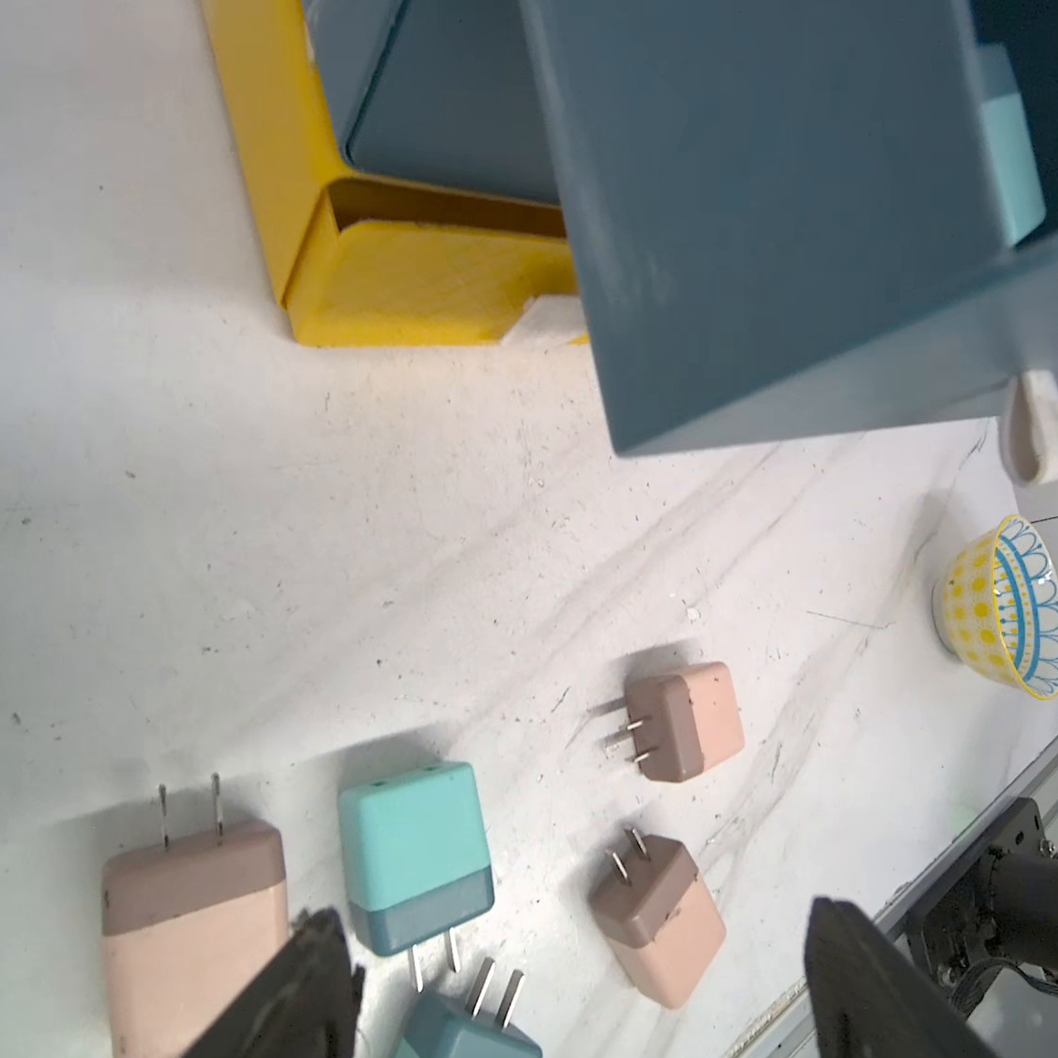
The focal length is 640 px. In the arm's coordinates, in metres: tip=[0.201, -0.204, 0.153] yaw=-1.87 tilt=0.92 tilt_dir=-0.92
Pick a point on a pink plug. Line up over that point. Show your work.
Pink plug: at (194, 945)
Where the gripper would land: (299, 822)
Offset right in the picture ≈ -0.029 m
Offset up in the picture ≈ -0.025 m
Picture right, in the arm's axes = (cos(yaw), sin(yaw)) = (cos(-1.87), sin(-1.87)) = (-0.295, -0.956)
Picture up, in the arm's axes = (-sin(yaw), cos(yaw)) = (0.956, -0.295)
Move = offset right · picture right + offset up · picture up = -0.029 · (-0.295, -0.956) + (-0.025) · (0.956, -0.295) = (-0.015, 0.035) m
New position = tip + move = (0.201, -0.204) + (-0.015, 0.035) = (0.186, -0.169) m
Length of the move = √((-0.015)² + 0.035²) = 0.038 m
Lined up before moving (within 0.02 m)? 0.038 ≥ 0.02, so no
